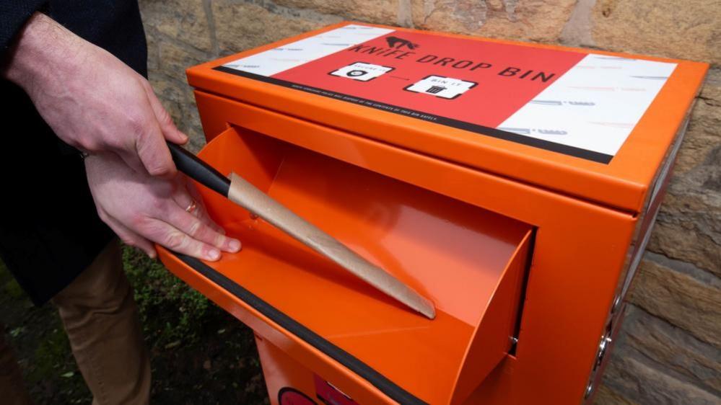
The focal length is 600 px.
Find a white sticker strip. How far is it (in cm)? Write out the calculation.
Position in the image: (592, 104)
Opposite edges: (498, 128), (675, 65)
Size in the image = √((675 - 498)² + (128 - 65)²) = 188 px
Actual size ≈ 20.3 cm
Depth = focal length × actual size / size in the image = 600 × 20.3 / 188 = 64.8 cm
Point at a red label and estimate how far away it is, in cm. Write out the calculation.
Position in the image: (442, 70)
Opposite edges: (273, 75), (582, 58)
Size in the image = √((582 - 273)² + (75 - 58)²) = 309 px
Actual size ≈ 40.0 cm
Depth = focal length × actual size / size in the image = 600 × 40.0 / 309 = 77.7 cm
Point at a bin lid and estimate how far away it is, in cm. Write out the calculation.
Position in the image: (480, 101)
Opposite edges: (191, 69), (675, 130)
Size in the image = √((675 - 191)² + (130 - 69)²) = 488 px
Actual size ≈ 56.1 cm
Depth = focal length × actual size / size in the image = 600 × 56.1 / 488 = 69.0 cm
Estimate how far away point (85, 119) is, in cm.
66.2
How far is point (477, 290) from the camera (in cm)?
69.3
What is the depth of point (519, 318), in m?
0.649
